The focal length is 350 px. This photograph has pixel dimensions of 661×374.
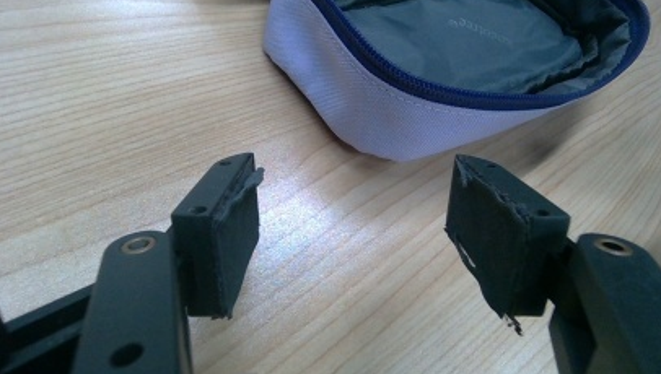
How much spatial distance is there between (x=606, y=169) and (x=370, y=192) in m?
0.15

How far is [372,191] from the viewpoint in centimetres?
14.7

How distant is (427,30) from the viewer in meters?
0.20

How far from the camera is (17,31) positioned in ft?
0.45

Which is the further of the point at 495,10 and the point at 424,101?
the point at 495,10

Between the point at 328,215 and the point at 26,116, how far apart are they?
0.11 m

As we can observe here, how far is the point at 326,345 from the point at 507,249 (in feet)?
0.22

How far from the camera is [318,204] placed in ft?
0.45

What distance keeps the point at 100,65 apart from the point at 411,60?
0.14 meters

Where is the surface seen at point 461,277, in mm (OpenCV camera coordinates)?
(52, 36, 140)

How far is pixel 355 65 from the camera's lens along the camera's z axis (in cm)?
12.2

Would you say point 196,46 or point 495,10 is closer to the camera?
point 196,46

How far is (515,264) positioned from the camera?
0.08 metres

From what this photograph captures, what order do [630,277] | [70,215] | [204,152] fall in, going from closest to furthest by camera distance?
[630,277], [70,215], [204,152]

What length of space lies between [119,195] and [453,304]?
4.94 inches

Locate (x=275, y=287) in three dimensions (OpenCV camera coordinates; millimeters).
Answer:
(-18, 34, 119)

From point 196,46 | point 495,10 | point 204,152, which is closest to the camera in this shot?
point 204,152

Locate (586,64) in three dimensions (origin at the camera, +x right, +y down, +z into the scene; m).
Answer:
(0.155, -0.074, 0.211)

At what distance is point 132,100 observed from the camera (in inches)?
5.40

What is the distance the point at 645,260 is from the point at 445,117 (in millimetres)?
74

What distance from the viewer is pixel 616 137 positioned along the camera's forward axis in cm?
21.8

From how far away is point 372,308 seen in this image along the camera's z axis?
124 mm

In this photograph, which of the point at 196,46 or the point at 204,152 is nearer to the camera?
the point at 204,152
